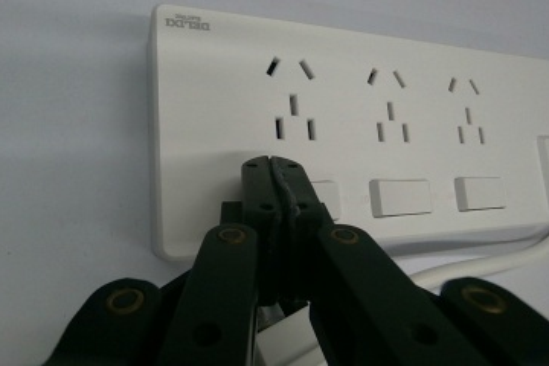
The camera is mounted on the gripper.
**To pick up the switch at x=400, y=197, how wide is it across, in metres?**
0.014

